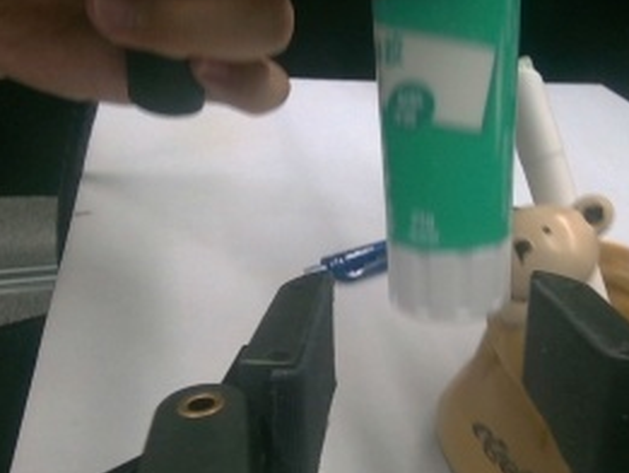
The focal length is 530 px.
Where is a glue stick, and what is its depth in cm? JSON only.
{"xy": [444, 32], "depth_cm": 9.4}
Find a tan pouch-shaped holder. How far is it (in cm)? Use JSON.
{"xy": [497, 445], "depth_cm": 15.4}
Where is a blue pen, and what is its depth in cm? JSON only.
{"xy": [353, 264], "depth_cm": 26.0}
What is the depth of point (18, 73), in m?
0.179
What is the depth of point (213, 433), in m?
0.061
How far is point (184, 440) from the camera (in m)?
0.060
